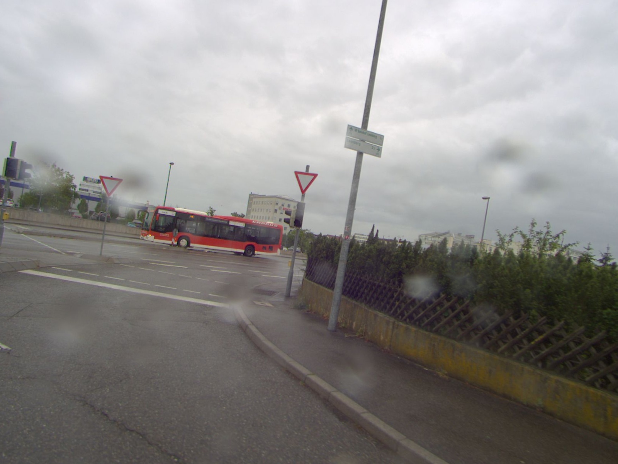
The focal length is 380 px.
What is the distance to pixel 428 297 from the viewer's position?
223 inches

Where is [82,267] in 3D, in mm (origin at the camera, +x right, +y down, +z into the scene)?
(-6810, 1034, 11369)

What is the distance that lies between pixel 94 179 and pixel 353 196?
11.2 metres

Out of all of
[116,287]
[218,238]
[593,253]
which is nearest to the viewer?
[116,287]

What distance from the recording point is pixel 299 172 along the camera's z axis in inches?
504

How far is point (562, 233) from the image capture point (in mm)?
9005

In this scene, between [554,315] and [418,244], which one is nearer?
[554,315]

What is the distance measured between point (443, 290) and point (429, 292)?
0.90 feet

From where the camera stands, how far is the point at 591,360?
4222mm

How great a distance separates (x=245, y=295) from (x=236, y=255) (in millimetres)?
21942

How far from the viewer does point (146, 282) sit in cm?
1069

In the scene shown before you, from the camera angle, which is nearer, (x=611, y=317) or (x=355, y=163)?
(x=611, y=317)

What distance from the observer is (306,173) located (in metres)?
12.8

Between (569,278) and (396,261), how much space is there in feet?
8.80

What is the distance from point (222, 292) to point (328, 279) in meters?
3.99

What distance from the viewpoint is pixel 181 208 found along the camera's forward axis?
3033 cm

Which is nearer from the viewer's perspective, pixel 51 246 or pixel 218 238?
pixel 51 246

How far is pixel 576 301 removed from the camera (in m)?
4.35

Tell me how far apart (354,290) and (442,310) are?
2.39 m

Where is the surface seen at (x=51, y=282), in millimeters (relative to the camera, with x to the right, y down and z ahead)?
(-5557, 1055, 8172)

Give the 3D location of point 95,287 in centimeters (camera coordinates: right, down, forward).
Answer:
(-477, 119, 843)

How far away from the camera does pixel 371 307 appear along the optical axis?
276 inches

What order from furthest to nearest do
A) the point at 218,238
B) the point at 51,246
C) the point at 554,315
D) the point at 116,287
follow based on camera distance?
1. the point at 218,238
2. the point at 51,246
3. the point at 116,287
4. the point at 554,315
